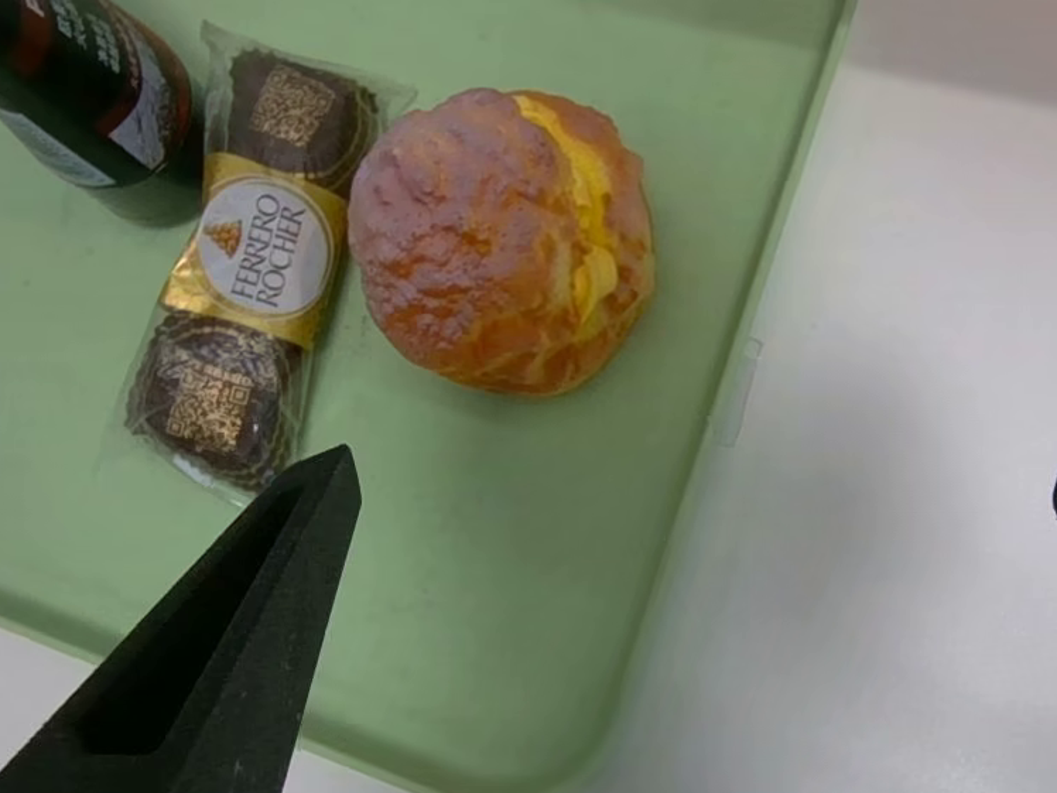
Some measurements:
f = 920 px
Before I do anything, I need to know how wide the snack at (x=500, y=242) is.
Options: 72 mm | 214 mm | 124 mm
72 mm
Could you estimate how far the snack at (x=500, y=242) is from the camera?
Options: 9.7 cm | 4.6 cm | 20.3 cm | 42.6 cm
20.3 cm
